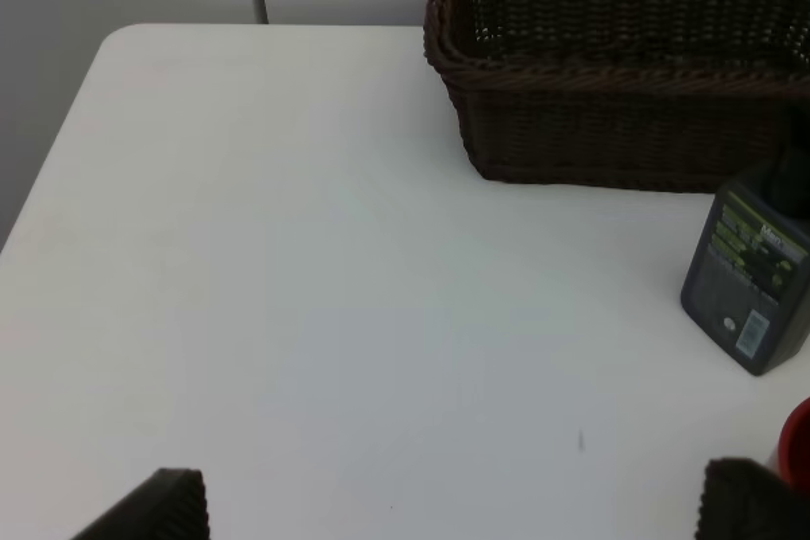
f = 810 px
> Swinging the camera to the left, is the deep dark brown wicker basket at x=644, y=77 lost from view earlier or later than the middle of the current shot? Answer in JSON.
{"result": "earlier"}
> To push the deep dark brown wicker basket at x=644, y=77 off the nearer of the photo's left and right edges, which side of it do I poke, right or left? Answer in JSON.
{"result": "left"}
